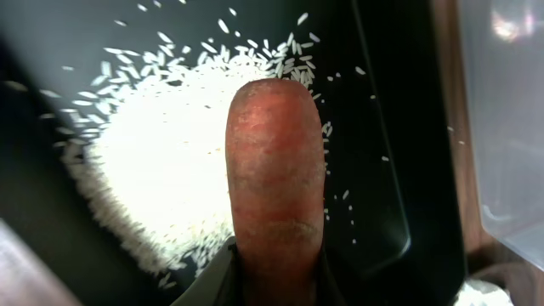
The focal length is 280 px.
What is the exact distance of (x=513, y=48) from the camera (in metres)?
0.167

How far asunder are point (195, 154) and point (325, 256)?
0.095 meters

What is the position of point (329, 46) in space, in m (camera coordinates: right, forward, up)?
(0.029, 0.144, 0.056)

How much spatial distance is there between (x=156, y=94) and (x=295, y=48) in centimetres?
7.3

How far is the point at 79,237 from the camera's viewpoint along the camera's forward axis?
0.445 feet

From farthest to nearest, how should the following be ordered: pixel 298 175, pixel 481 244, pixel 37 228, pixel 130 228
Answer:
1. pixel 481 244
2. pixel 130 228
3. pixel 37 228
4. pixel 298 175

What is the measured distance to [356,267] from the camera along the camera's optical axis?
0.659 ft

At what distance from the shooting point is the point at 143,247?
0.520ft

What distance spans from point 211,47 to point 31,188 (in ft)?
0.338

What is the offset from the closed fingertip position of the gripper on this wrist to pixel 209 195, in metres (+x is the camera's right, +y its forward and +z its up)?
(-0.036, 0.061, 0.010)

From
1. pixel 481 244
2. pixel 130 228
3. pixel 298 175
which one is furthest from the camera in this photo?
pixel 481 244

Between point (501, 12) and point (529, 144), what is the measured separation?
0.099m

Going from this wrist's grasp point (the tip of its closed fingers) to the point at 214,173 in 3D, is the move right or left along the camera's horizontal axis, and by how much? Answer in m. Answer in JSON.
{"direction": "left", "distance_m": 0.032}

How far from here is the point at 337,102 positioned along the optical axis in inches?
6.11

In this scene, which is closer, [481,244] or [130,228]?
[130,228]

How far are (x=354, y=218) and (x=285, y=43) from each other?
0.392ft

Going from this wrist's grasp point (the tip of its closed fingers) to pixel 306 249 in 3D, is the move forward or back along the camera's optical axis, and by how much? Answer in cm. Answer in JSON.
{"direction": "back", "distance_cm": 1.8}

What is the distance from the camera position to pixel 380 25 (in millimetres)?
139

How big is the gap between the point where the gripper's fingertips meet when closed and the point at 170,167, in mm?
79

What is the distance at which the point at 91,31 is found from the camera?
120mm

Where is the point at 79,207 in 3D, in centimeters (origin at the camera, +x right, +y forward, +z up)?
(-9.9, 14.0, -2.8)

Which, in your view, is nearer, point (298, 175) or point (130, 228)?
point (298, 175)

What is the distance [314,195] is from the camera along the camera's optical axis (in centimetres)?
7.9

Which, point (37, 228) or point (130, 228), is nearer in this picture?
point (37, 228)

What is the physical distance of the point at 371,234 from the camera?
19.4 centimetres

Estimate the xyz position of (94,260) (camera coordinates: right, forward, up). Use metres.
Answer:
(-0.091, 0.139, -0.055)

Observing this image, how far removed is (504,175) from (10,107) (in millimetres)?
300
